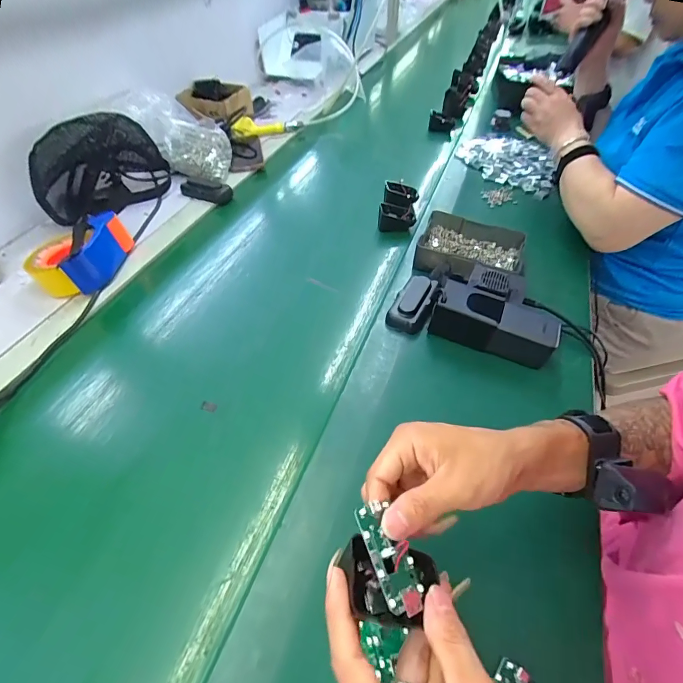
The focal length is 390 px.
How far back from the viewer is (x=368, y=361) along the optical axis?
0.516 metres

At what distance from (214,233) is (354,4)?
3.394 feet

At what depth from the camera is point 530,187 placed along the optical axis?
0.835 meters

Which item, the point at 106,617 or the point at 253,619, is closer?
the point at 253,619

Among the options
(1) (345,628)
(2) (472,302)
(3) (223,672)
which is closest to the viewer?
(1) (345,628)

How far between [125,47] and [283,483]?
1.641 m

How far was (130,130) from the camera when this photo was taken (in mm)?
774

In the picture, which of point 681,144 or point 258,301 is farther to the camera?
point 258,301

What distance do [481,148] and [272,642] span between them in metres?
0.993

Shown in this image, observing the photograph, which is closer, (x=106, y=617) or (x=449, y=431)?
(x=449, y=431)

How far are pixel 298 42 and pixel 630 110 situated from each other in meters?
1.034

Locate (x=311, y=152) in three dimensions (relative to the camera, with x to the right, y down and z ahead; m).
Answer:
(-0.091, -0.565, 1.163)

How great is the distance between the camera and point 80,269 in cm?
59.6

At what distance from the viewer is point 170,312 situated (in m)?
0.595

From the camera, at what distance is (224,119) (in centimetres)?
99.7

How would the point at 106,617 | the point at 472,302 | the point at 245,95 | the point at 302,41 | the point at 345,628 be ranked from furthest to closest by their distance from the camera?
the point at 302,41, the point at 245,95, the point at 106,617, the point at 472,302, the point at 345,628

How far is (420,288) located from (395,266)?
0.091m

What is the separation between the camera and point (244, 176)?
0.847m

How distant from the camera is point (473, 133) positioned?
3.712 feet

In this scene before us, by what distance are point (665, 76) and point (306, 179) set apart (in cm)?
94.9

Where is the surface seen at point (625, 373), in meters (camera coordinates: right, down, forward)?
(0.596, 0.068, 0.818)

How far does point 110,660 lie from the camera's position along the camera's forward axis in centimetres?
55.9

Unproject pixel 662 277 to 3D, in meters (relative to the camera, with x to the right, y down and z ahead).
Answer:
(0.563, -0.112, 0.683)
